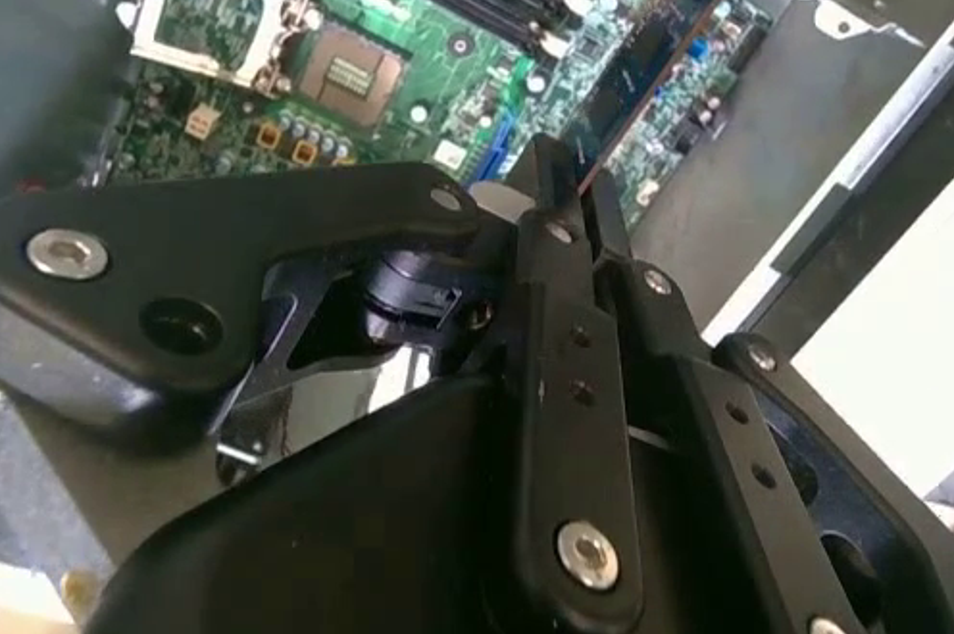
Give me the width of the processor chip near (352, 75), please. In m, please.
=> approximately 0.040 m
